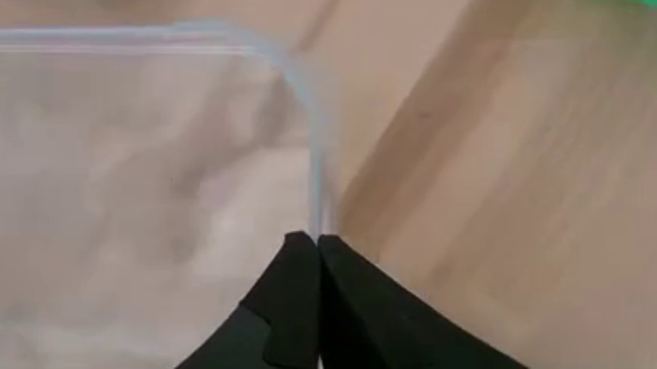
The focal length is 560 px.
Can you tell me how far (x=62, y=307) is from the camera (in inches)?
9.26

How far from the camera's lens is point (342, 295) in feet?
0.259

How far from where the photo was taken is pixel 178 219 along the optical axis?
23.1 centimetres

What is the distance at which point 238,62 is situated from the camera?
0.727ft

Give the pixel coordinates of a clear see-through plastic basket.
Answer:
(31, 178)

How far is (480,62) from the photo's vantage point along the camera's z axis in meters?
0.226

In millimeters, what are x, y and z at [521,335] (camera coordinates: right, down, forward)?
(79, 62, 245)

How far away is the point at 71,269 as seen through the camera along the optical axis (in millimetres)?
233

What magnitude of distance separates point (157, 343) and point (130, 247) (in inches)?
1.76

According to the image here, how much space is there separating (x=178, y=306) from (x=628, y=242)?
0.187 metres

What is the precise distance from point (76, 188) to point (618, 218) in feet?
0.730

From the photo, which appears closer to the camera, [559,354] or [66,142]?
[66,142]

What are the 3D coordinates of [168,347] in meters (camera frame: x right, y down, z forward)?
(-0.070, 0.071, 0.240)

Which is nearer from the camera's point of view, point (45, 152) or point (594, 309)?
point (45, 152)

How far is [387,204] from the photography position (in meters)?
0.234

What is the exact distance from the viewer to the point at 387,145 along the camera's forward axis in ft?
0.754

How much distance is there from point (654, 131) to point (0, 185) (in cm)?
26.9

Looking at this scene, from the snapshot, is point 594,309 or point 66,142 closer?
point 66,142
